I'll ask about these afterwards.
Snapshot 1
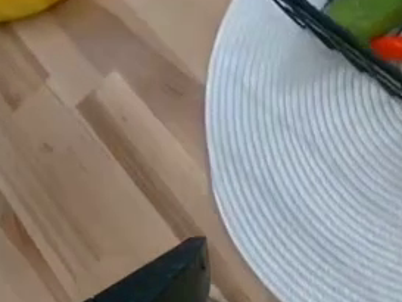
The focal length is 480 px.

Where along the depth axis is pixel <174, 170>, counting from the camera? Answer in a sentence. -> The estimated depth of pixel <174, 170> from the camera is 14.2 inches.
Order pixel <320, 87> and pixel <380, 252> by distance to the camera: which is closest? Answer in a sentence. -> Of pixel <320, 87> and pixel <380, 252>, the camera is closer to pixel <380, 252>.
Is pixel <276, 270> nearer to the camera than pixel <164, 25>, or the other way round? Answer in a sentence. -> For pixel <164, 25> versus pixel <276, 270>, closer to the camera is pixel <276, 270>.
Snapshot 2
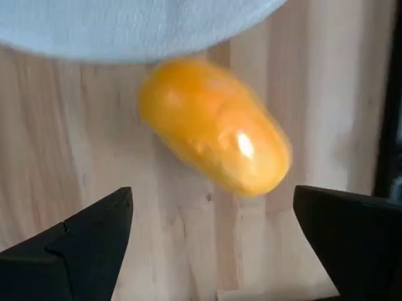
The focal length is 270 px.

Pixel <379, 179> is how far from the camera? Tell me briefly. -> The range from the camera to pixel <379, 179> is 9.4 inches.
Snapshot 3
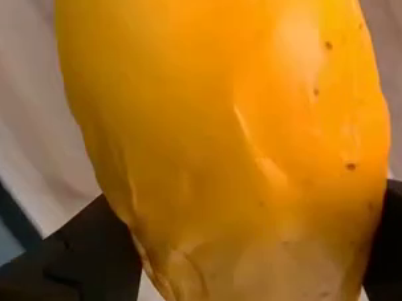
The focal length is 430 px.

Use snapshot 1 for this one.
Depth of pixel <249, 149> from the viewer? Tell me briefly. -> The distance from the camera to pixel <249, 149> is 13.4 inches.
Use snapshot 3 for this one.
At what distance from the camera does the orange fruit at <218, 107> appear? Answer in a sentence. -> Along the camera's viewing axis, the orange fruit at <218, 107> is 2.5 inches out.
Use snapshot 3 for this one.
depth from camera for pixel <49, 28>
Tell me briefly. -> Pixel <49, 28> sits 7.0 inches from the camera.
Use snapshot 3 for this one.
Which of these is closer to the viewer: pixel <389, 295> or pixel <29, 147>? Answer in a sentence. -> In the comparison between pixel <389, 295> and pixel <29, 147>, the closer to the camera is pixel <389, 295>.
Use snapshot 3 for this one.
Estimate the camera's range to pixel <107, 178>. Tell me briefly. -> The camera is separated from pixel <107, 178> by 3.0 inches.
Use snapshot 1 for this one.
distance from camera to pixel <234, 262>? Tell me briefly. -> The distance from the camera to pixel <234, 262> is 12.6 inches.
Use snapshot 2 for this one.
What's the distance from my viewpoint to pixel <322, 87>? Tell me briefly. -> The scene depth at pixel <322, 87> is 8.5 inches.
